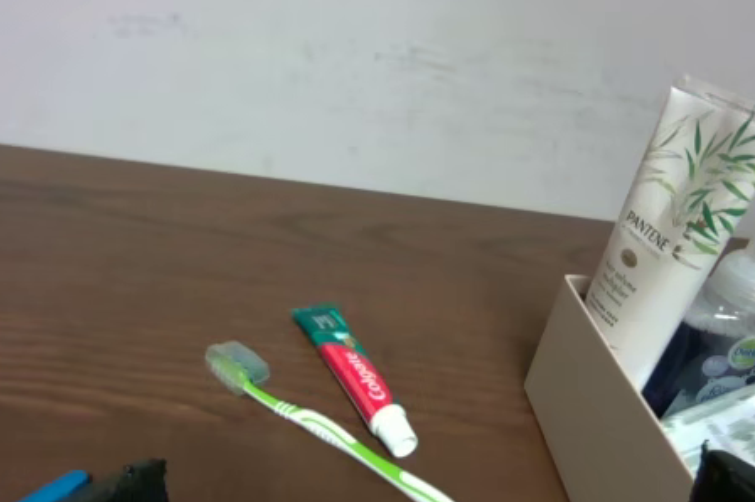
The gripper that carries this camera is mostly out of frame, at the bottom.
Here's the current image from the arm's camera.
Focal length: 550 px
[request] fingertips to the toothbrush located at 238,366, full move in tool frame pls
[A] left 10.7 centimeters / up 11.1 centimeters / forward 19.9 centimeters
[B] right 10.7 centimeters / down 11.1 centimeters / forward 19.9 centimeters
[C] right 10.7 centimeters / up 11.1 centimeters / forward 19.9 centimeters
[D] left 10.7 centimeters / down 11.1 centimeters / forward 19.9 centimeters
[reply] [D] left 10.7 centimeters / down 11.1 centimeters / forward 19.9 centimeters
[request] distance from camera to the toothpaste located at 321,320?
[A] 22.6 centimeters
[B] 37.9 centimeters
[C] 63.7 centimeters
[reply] [B] 37.9 centimeters
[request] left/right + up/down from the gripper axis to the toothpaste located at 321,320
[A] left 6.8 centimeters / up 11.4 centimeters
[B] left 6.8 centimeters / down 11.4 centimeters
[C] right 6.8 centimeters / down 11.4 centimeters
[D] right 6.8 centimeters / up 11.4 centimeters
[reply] [B] left 6.8 centimeters / down 11.4 centimeters
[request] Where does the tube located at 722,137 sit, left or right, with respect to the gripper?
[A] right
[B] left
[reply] [A] right
